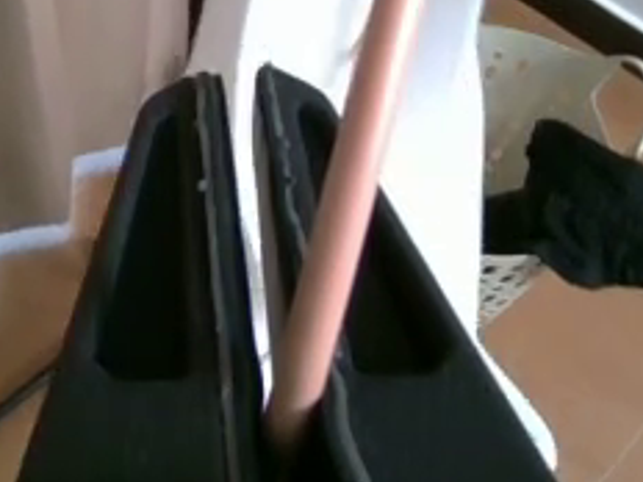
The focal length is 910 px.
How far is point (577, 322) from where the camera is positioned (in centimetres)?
146.0

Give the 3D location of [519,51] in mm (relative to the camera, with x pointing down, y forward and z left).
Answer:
(-270, 1322, -271)

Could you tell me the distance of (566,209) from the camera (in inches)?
44.00

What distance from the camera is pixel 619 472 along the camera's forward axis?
1.344 m

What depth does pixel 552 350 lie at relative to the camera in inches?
56.20

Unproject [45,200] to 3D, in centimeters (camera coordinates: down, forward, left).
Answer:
(-5.8, 129.1, 40.4)

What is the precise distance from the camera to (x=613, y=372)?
142.4cm

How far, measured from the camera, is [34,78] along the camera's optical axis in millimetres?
1054

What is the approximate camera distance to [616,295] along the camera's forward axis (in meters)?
1.499

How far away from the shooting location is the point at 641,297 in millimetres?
1502

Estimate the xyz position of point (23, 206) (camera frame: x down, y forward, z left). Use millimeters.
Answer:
(-50, 1292, 438)

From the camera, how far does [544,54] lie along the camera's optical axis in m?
1.307
